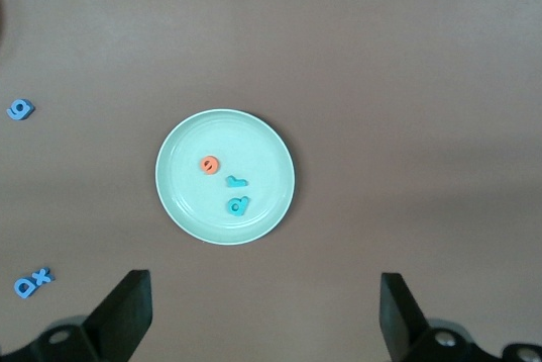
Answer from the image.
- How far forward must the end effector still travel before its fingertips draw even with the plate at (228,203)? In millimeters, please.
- About 407 millimeters along the axis.
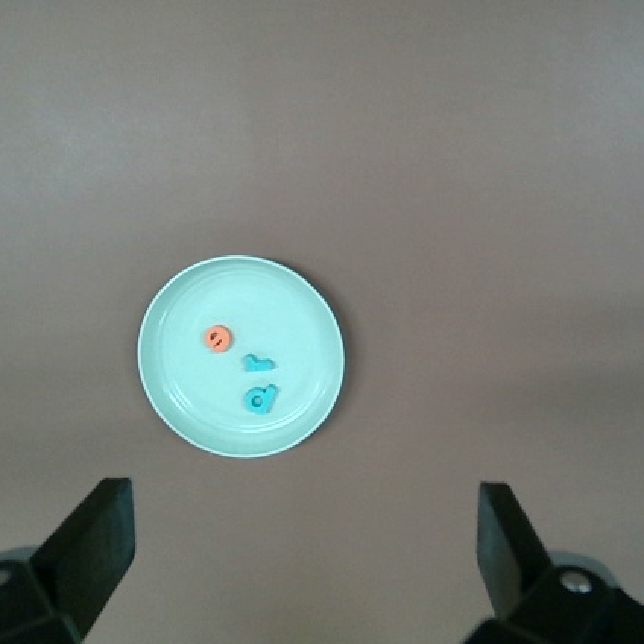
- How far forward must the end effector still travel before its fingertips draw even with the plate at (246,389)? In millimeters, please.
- About 413 millimeters along the axis.
